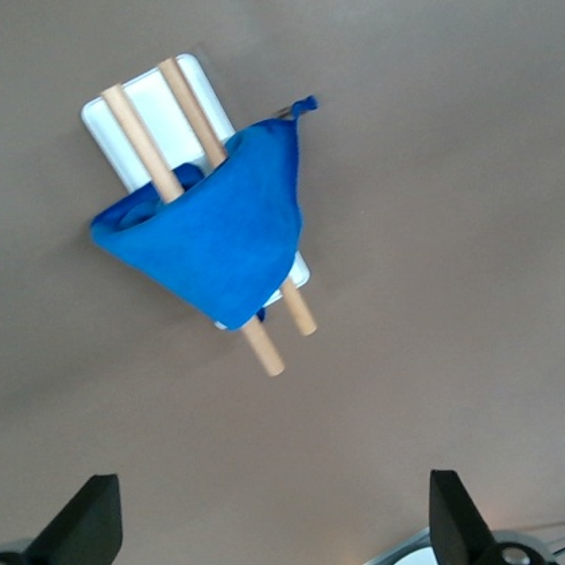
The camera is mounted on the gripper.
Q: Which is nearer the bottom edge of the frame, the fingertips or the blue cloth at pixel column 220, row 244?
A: the fingertips
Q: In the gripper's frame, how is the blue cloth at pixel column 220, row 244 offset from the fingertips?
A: 52 mm to the left, then 71 mm up, then 203 mm forward
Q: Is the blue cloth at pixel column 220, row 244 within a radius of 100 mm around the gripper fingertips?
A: no
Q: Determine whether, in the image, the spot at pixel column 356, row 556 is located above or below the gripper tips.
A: below
